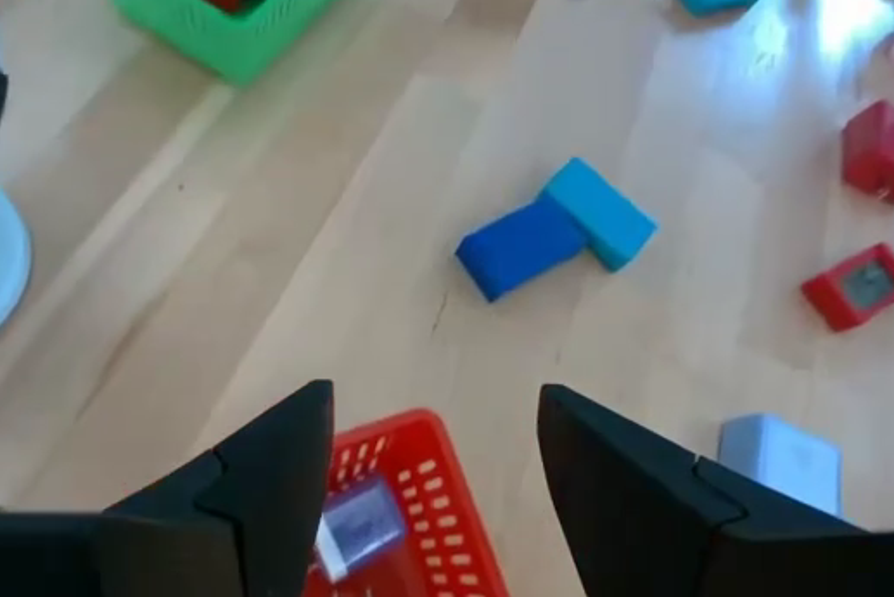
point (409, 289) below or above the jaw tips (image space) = above
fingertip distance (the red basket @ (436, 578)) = 14cm
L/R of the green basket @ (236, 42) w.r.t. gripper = left
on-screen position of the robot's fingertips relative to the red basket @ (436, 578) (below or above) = above
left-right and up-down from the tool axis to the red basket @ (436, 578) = 1cm right, 12cm down
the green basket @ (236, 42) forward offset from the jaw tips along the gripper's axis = 21cm
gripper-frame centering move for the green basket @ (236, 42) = 8cm left, 9cm up
